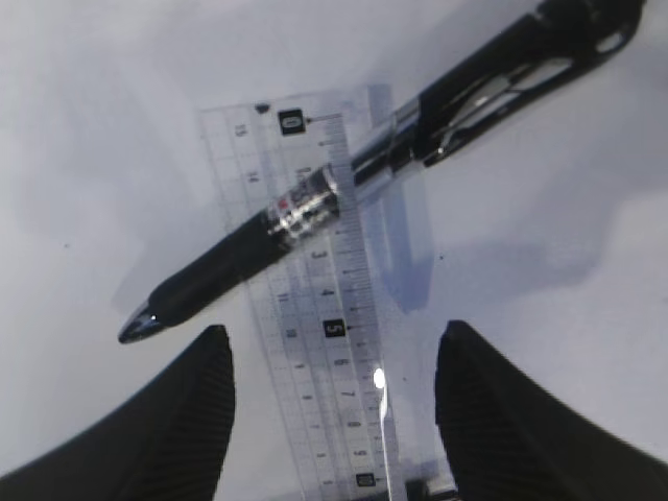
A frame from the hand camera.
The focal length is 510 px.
If the picture were flipped upside down, would the black pen at (555, 44) be below the ruler at (314, 308)?
Answer: yes
If the ruler at (314, 308) tows the black pen at (555, 44) behind it, which way is the pair heading in the image, right or left?
Answer: left
Suppose the image were accidentally flipped horizontally. Would the ruler at (314, 308) then show up to the right or left of the black pen at (555, 44)?
Answer: right
